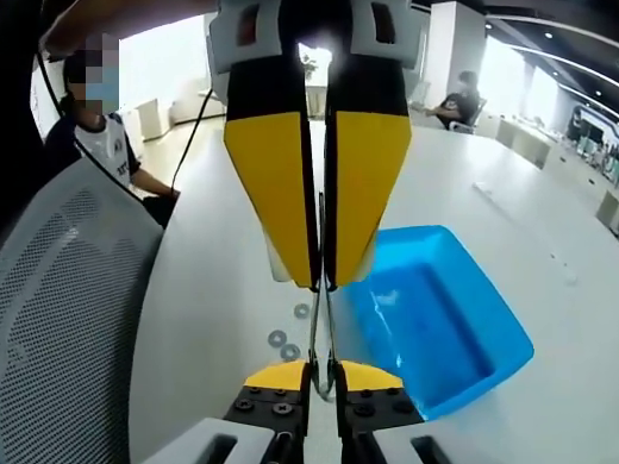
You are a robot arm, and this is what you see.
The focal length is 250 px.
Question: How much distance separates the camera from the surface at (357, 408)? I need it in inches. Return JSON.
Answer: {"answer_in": 2.5}

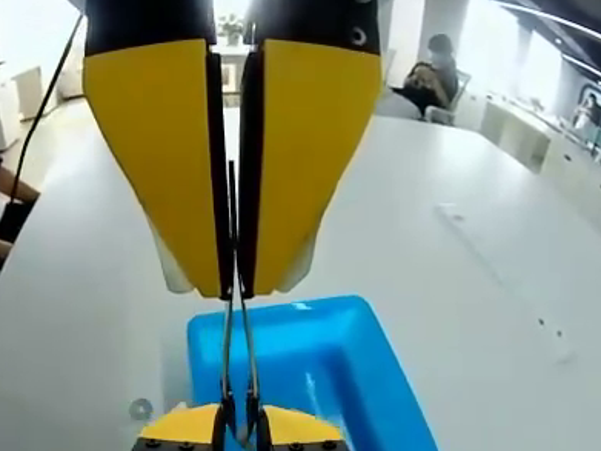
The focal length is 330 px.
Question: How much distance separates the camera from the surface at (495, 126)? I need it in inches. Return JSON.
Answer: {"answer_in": 99.4}

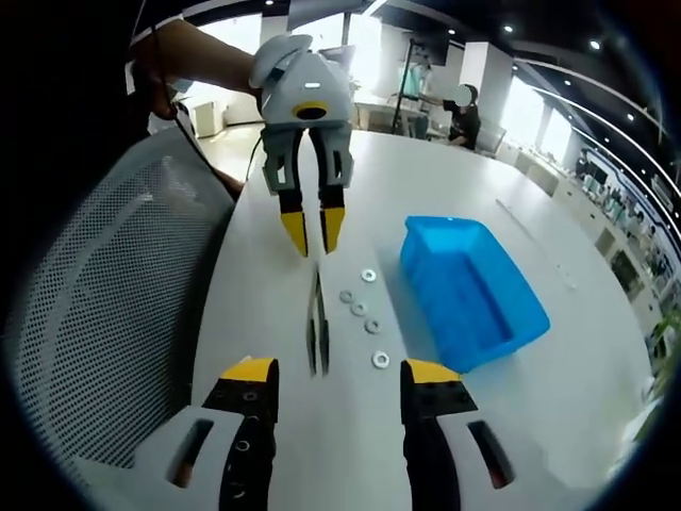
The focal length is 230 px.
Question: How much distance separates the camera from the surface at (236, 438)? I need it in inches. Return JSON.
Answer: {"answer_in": 1.9}

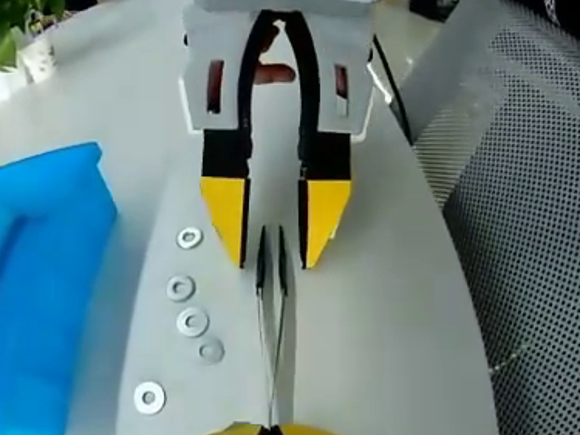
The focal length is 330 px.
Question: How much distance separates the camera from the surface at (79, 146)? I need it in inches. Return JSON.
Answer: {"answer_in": 6.5}

